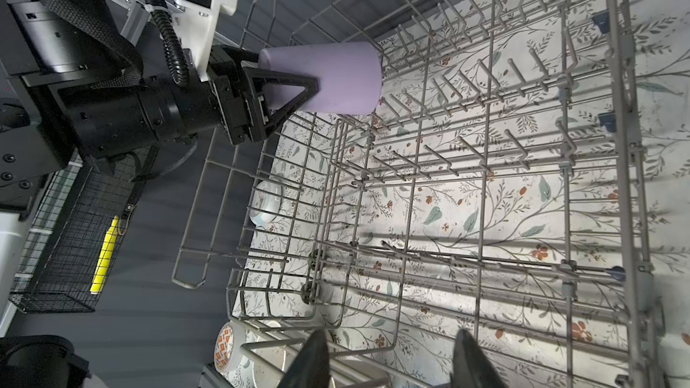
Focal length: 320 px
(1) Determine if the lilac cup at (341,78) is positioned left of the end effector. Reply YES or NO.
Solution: YES
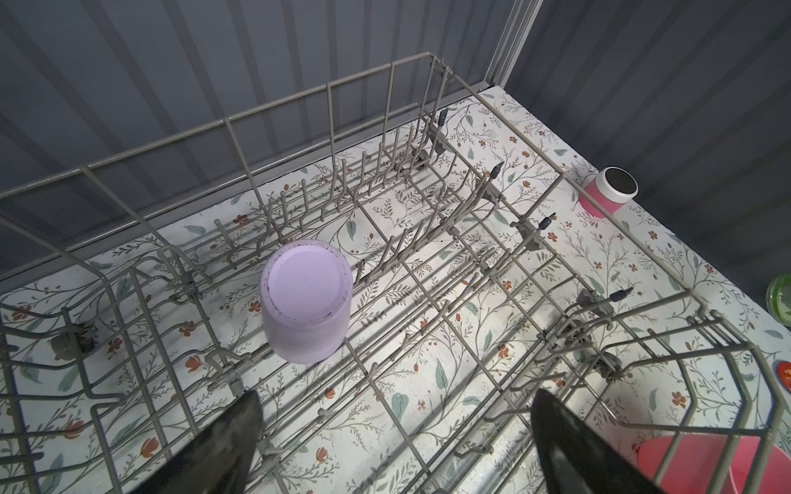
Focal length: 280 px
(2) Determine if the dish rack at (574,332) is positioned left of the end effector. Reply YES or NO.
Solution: NO
